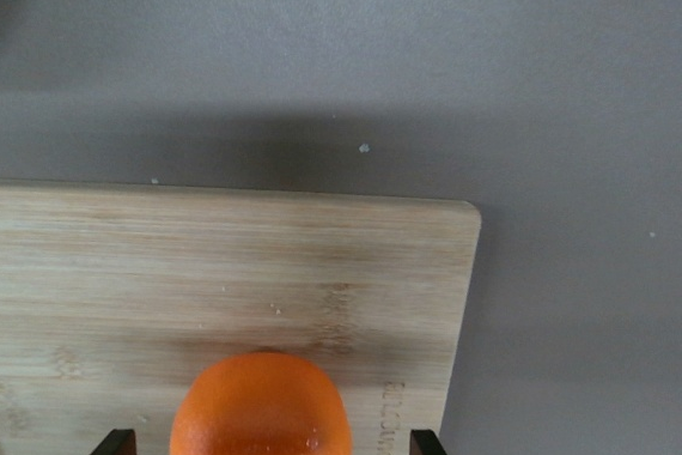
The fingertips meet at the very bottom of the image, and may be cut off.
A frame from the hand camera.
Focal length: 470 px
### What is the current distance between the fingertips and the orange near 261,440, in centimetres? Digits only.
0.6

